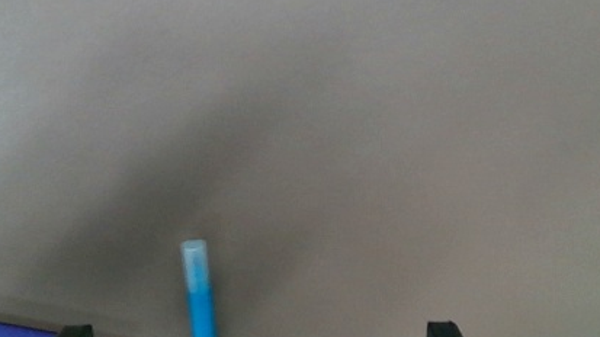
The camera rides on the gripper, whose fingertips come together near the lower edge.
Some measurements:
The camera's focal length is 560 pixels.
The gap from the gripper tips to the blue marker at x=193, y=249 is around two hundred twenty-nine millimetres.
